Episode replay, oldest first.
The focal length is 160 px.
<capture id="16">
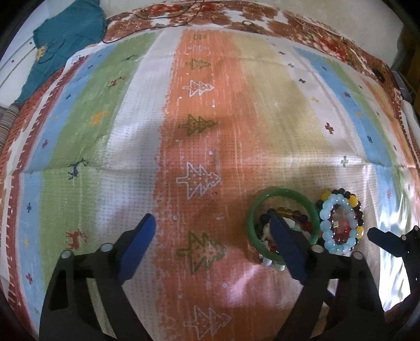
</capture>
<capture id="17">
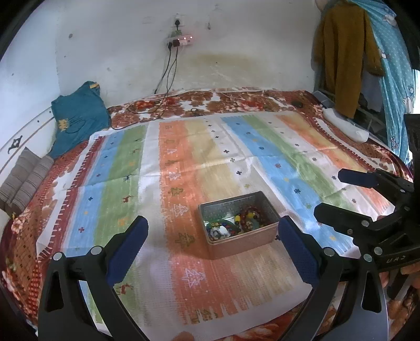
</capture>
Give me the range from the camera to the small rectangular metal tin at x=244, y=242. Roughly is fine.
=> 26 cm.
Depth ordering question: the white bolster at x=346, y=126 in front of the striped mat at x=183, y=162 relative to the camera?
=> No.
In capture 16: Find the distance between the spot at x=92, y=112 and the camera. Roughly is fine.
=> 18 cm.
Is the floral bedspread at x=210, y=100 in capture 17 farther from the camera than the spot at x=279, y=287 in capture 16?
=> Yes.
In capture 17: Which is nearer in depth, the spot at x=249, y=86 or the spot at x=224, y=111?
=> The spot at x=224, y=111.
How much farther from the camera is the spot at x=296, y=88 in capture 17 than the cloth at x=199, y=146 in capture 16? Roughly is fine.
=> 94 cm.
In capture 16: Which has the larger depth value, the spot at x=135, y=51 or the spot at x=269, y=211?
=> The spot at x=135, y=51.
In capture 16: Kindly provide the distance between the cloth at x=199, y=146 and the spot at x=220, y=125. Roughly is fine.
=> 4 cm.
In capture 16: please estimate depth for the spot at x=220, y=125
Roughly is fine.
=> 18 cm.
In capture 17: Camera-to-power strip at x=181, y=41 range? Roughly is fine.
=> 73 cm.
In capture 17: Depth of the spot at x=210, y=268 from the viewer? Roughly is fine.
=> 26 cm.
